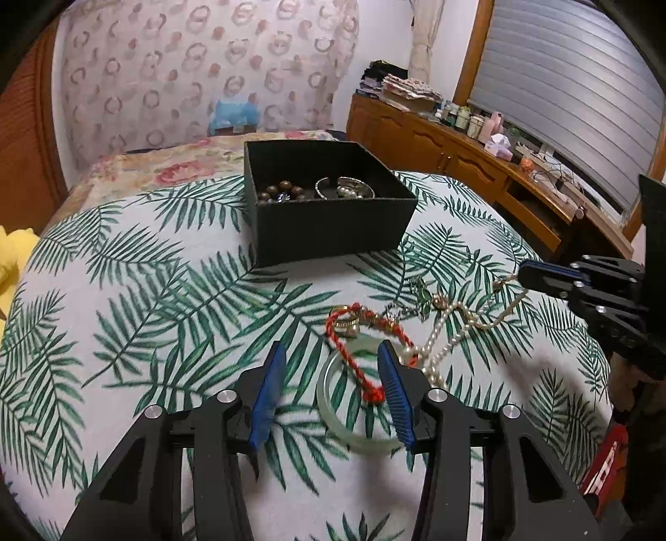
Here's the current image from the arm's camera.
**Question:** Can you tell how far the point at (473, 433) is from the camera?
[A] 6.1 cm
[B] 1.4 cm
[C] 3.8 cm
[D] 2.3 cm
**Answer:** [A]

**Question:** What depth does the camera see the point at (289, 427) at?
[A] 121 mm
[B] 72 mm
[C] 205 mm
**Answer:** [A]

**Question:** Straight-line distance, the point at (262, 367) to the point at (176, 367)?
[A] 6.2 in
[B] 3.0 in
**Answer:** [B]

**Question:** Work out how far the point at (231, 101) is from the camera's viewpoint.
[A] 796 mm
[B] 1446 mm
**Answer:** [B]

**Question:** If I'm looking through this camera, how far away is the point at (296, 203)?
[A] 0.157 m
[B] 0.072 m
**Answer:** [A]

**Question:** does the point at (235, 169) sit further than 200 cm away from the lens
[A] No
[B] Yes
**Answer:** [A]

